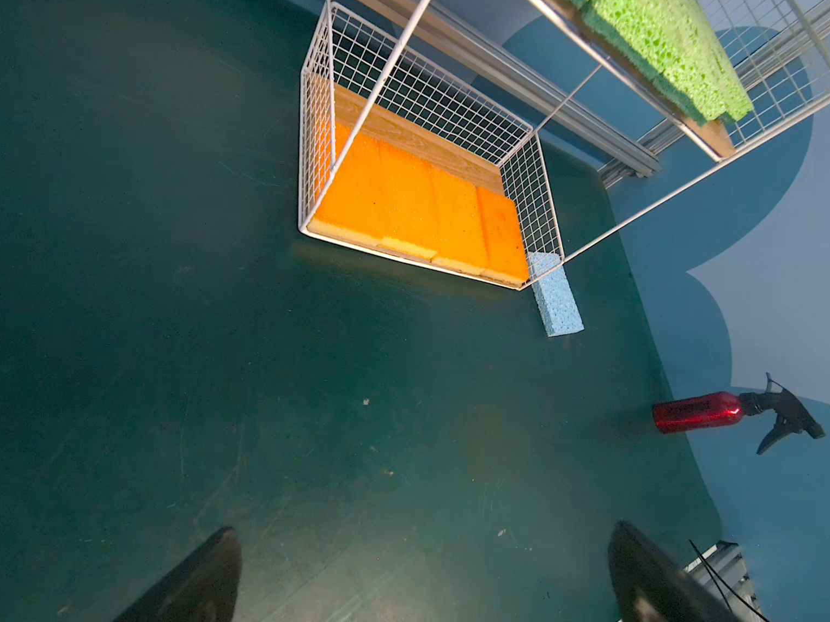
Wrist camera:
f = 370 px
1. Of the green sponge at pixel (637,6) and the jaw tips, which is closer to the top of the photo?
The green sponge at pixel (637,6)
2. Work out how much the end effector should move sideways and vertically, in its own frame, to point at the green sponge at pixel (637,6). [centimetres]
Right by 10.3 centimetres, then up by 13.7 centimetres
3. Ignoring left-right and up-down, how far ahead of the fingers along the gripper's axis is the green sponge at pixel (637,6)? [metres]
~0.156 metres
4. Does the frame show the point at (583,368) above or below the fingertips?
Above
